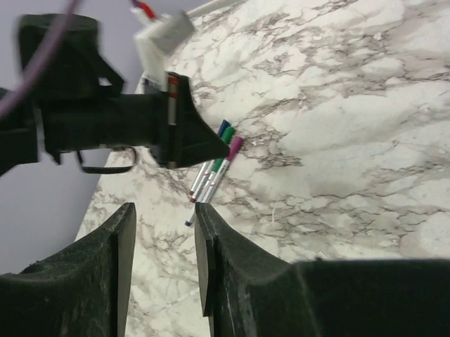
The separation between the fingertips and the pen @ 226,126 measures 38.5 centimeters.
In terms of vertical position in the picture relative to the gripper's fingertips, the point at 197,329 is further down.
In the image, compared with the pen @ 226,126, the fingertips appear lower.
